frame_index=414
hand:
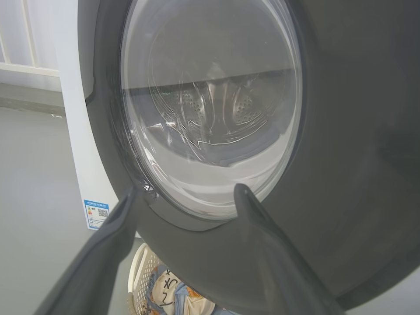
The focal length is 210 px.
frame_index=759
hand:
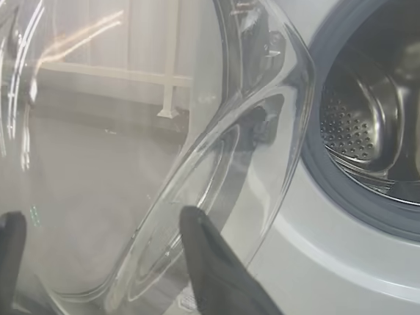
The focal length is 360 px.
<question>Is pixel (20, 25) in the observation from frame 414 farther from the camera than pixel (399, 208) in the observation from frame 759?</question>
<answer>Yes.</answer>
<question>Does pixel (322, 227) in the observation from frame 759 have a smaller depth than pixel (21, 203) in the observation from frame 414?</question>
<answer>Yes.</answer>
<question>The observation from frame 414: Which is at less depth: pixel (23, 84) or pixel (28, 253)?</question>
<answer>Pixel (28, 253).</answer>
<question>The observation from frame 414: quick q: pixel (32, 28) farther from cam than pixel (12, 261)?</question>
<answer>Yes.</answer>
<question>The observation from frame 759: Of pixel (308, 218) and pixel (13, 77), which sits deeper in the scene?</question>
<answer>Pixel (308, 218).</answer>
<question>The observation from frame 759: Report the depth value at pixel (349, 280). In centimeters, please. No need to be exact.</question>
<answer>Approx. 54 cm.</answer>
